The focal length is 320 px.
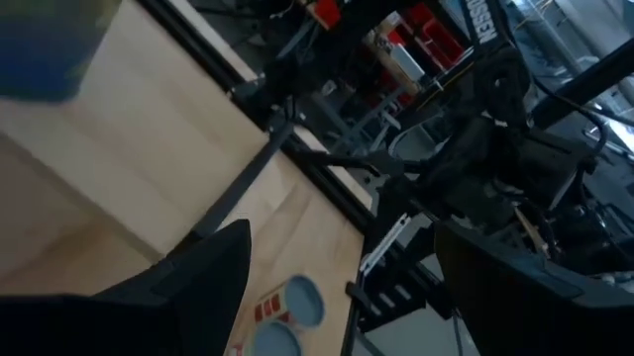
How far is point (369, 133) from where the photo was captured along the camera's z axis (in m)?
3.096

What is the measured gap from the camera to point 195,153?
0.845 feet

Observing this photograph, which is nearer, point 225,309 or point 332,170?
point 225,309

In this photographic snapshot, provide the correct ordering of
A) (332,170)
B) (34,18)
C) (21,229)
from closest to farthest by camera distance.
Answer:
1. (34,18)
2. (21,229)
3. (332,170)

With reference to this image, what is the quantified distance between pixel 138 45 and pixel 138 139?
120mm

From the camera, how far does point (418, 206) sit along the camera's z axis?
0.370 metres

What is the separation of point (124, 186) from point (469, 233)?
192 mm

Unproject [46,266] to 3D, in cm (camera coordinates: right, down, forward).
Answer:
(-23.0, 7.2, 26.7)

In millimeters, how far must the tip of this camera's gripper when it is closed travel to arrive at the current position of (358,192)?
728

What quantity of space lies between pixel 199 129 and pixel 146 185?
8.8cm

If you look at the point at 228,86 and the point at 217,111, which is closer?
the point at 217,111

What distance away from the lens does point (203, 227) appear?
176 mm

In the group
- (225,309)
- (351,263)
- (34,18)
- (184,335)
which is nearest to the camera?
(184,335)

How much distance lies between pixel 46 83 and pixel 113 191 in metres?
0.069

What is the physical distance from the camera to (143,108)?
245 millimetres

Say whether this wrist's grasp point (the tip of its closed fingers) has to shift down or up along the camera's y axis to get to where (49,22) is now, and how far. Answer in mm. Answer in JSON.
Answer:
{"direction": "up", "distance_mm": 96}

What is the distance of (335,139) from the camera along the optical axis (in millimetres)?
3110

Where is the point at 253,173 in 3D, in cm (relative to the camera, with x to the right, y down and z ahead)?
(-4.9, -0.6, 23.9)

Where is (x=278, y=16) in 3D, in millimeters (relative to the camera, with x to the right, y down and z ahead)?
(-358, -1462, 2820)

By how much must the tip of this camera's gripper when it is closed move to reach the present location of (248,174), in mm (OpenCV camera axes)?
(-62, -24, 125)

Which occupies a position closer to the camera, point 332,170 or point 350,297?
point 350,297

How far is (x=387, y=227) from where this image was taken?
68.5 centimetres

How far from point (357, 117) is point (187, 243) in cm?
306.4

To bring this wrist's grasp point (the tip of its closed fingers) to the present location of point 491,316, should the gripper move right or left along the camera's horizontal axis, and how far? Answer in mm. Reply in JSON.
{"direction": "right", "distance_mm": 32}

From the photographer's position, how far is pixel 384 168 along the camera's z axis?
354 mm

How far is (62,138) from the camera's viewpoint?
7.22 inches
